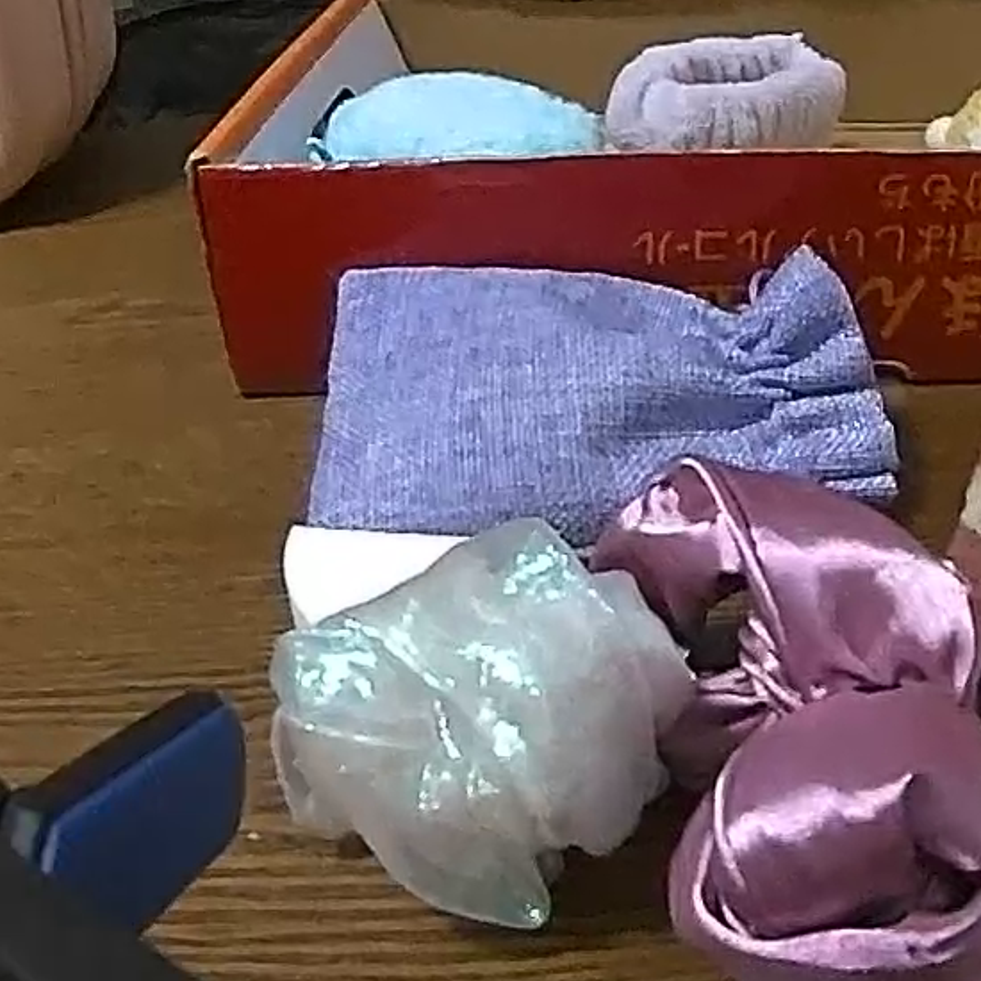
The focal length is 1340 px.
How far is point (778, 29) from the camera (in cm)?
54.1
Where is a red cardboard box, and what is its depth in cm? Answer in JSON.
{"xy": [534, 216], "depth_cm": 34.1}
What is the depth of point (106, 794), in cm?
10.7
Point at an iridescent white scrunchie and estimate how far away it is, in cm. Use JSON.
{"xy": [469, 723], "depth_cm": 19.2}
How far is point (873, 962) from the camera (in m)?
0.167
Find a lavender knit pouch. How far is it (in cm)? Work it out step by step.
Location: (577, 402)
Opposite edges: (320, 416), (881, 389)
Span in the image = sqrt((881 - 320)^2 + (416 - 389)^2) = 562 px
Real span: about 13.4 cm
Distance from the camera = focal length * real span / span in the image = 1340 * 13.4 / 562 = 32.0 cm
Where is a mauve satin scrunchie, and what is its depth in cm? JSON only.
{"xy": [844, 758], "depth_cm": 17.8}
